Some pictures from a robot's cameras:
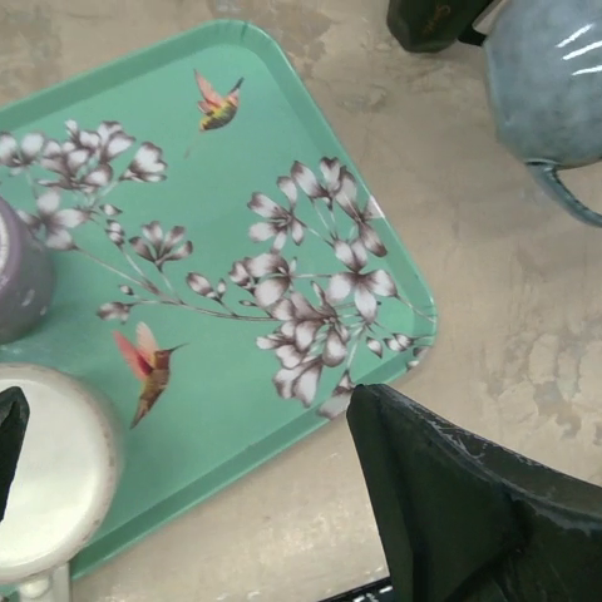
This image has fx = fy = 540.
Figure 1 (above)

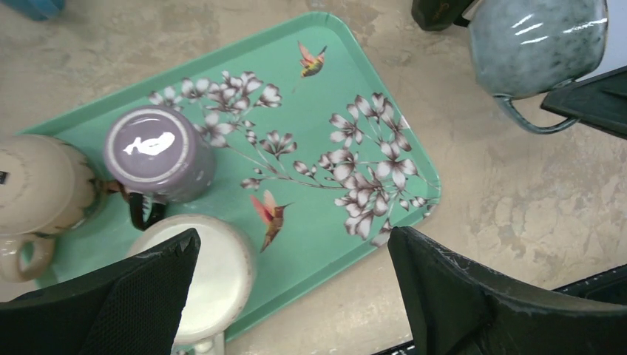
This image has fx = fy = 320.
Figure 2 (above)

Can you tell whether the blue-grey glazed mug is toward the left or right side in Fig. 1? right
